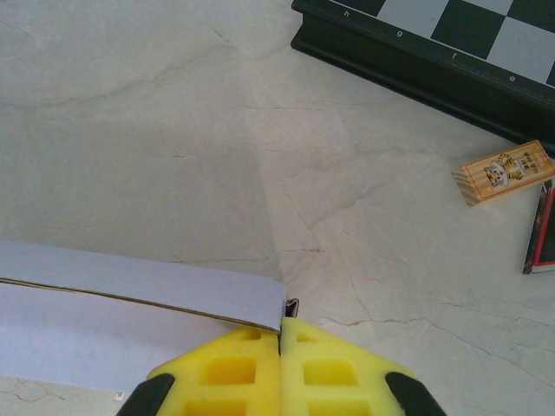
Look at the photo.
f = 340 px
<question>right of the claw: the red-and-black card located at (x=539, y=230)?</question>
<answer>yes</answer>
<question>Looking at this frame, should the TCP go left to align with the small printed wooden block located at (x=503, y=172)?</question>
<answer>no</answer>
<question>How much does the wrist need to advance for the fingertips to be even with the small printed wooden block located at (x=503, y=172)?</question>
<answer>The small printed wooden block located at (x=503, y=172) lies ahead of the gripper tips, along the gripper axis, by 15.3cm.</answer>
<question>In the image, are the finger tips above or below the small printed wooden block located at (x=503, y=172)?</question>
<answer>The finger tips appear below the small printed wooden block located at (x=503, y=172) in the image.</answer>
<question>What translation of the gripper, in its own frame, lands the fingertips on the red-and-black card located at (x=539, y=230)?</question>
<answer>The hand-frame displacement from the fingertips to the red-and-black card located at (x=539, y=230) is 17.9cm right, 4.2cm down and 13.3cm forward.</answer>
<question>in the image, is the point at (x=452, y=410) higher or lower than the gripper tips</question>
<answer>The point at (x=452, y=410) is lower in the image.</answer>
